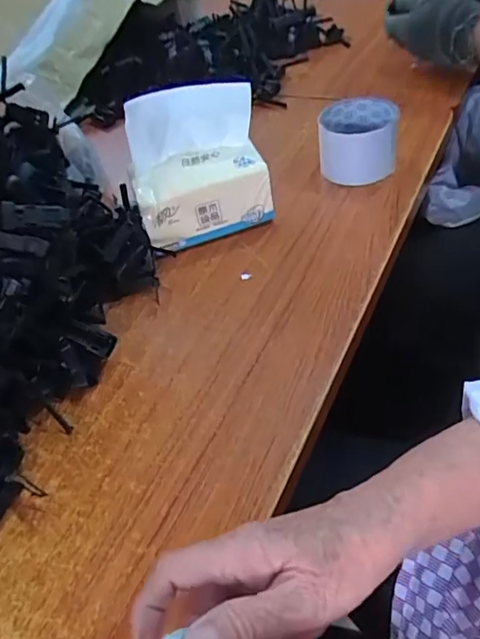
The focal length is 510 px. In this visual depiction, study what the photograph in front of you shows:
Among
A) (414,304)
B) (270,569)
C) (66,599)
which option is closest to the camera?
(270,569)

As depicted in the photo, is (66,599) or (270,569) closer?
(270,569)

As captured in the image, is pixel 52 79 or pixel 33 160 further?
pixel 52 79

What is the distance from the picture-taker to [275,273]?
0.494 m

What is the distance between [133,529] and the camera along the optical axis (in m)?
0.340

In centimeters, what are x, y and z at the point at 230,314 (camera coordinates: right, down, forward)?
(-0.9, -0.5, 45.9)

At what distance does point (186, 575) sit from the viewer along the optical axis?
0.834 feet

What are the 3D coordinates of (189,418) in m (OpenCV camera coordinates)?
(-0.039, 0.076, 0.393)

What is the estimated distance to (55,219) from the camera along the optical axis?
363 mm

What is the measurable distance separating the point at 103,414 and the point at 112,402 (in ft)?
0.041

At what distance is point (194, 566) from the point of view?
0.255 m

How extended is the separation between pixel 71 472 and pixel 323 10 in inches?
41.30

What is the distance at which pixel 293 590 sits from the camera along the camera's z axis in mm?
236

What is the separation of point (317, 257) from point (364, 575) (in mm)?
313

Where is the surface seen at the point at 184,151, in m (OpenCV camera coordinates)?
(-0.055, -0.166, 0.504)

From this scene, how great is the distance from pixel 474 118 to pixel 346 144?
1.639ft

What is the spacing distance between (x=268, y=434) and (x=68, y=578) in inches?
6.34

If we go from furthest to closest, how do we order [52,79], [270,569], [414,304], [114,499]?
[52,79], [414,304], [114,499], [270,569]

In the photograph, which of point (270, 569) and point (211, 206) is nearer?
point (270, 569)

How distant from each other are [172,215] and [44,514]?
0.286m

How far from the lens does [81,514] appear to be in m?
0.352

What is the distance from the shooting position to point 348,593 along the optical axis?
23.7cm

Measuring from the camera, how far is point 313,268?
1.598 feet
